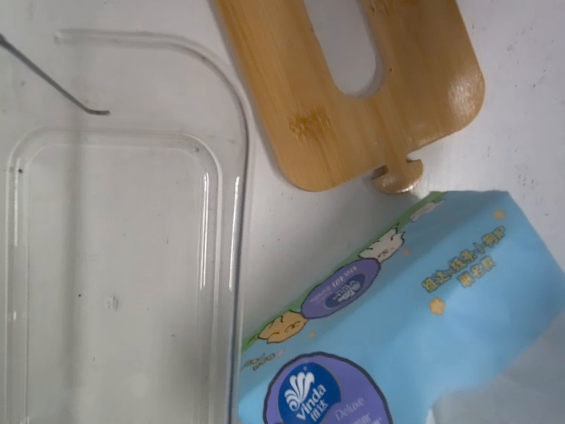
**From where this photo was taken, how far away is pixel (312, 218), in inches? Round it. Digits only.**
8

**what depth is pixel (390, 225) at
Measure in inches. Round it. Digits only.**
9

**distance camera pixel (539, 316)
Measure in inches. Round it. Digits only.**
6

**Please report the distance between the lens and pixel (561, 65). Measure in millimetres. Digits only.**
241

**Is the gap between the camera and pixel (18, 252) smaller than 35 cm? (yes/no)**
Yes.

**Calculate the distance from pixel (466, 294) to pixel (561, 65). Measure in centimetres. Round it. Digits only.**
15

